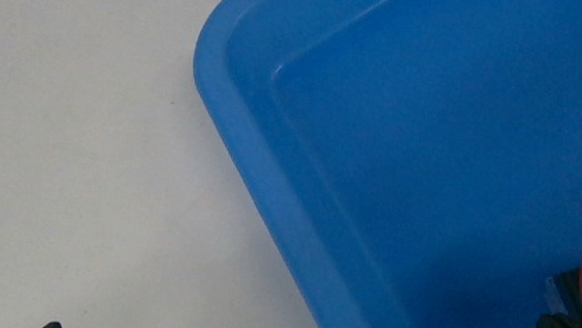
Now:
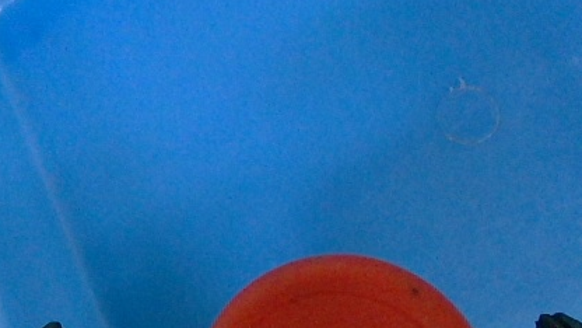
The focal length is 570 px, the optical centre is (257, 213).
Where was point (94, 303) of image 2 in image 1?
[384, 288]
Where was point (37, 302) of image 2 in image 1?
[355, 281]
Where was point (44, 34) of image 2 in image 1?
[316, 85]
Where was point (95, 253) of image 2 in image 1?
[379, 250]
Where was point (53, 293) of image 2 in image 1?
[361, 277]
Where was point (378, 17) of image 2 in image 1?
out of view
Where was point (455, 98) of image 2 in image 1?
out of view
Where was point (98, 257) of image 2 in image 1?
[382, 253]
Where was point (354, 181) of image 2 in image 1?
out of view
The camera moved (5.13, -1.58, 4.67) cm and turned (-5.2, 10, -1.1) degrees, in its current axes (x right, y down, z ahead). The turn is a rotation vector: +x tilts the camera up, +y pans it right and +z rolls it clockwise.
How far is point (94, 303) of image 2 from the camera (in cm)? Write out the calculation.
In image 1: (384, 288)
Lens distortion: small
Corrected for the turn = (384, 288) rotated by (5.2, -10, 1.1) degrees = (281, 236)
Shift in x = 281 - 94 = 187 px
Pixels from centre = 281 - 257 = 24 px
Depth = (focal length * move right - pixels from centre * move ahead) / shift = (570 * 5.13 - 24 * 4.67) / 187 = (2924.1 - 112.08) / 187 = 2812.02 / 187 = 15.0 cm
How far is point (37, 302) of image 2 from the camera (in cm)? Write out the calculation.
In image 1: (355, 281)
Lens distortion: small
Corrected for the turn = (355, 281) rotated by (5.2, -10, 1.1) degrees = (253, 229)
Shift in x = 253 - 37 = 216 px
Pixels from centre = 253 - 257 = -4 px
Depth = (focal length * move right - pixels from centre * move ahead) / shift = (570 * 5.13 - (-4) * 4.67) / 216 = (2924.1 - (-18.68)) / 216 = 2942.78 / 216 = 13.6 cm
